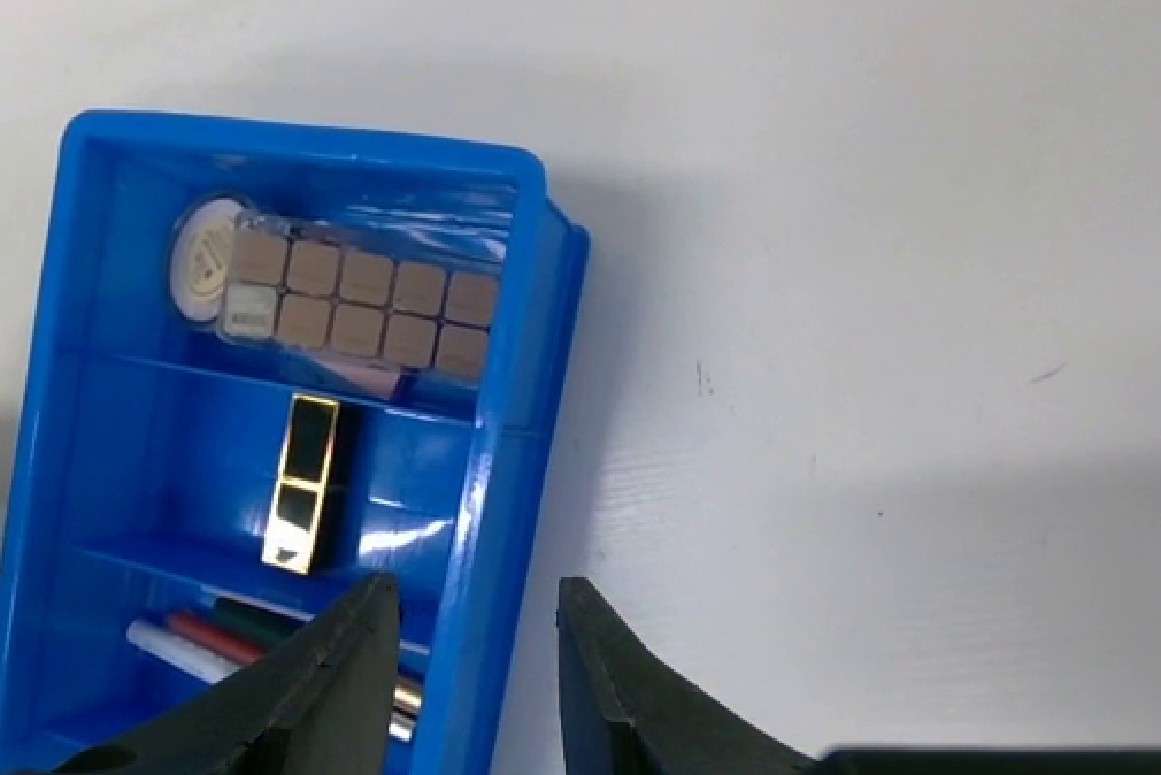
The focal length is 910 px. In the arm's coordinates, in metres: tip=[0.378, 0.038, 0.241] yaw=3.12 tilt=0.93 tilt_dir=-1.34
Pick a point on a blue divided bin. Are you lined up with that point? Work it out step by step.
Blue divided bin: at (155, 417)
Spot straight below the gripper: (679, 535)
Offset right in the image ≈ -0.232 m
Offset up in the image ≈ 0.052 m
Image right, in the arm's axes = (cos(yaw), sin(yaw)) = (cos(3.12), sin(3.12)) = (-1.000, 0.022)
Image up, in the arm's axes = (-sin(yaw), cos(yaw)) = (-0.022, -1.000)
Move = offset right · image right + offset up · image up = -0.232 · (-1.000, 0.022) + 0.052 · (-0.022, -1.000) = (0.231, -0.057) m
Target = tip + move = (0.378, 0.038) + (0.231, -0.057) = (0.609, -0.019) m
Distance to move = √(0.231² + (-0.057)²) = 0.238 m
Lined up (within 0.02 m)? 0.238 ≥ 0.02, so no
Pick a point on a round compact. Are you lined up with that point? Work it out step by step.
Round compact: at (205, 233)
Spot straight below the gripper: (679, 535)
Offset right in the image ≈ -0.193 m
Offset up in the image ≈ 0.128 m
Image right, in the arm's axes = (cos(yaw), sin(yaw)) = (cos(3.12), sin(3.12)) = (-1.000, 0.022)
Image up, in the arm's axes = (-sin(yaw), cos(yaw)) = (-0.022, -1.000)
Move = offset right · image right + offset up · image up = -0.193 · (-1.000, 0.022) + 0.128 · (-0.022, -1.000) = (0.190, -0.132) m
Target = tip + move = (0.378, 0.038) + (0.190, -0.132) = (0.568, -0.094) m
Distance to move = √(0.190² + (-0.132)²) = 0.231 m
Lined up (within 0.02 m)? 0.231 ≥ 0.02, so no
